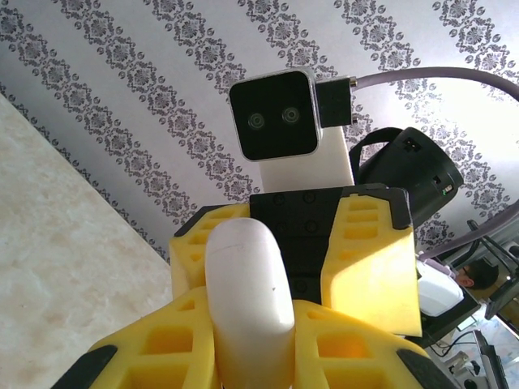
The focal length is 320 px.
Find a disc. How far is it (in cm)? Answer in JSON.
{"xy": [243, 292], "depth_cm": 7.2}
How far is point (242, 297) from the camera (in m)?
0.071
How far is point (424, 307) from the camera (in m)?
0.401
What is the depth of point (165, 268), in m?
0.649
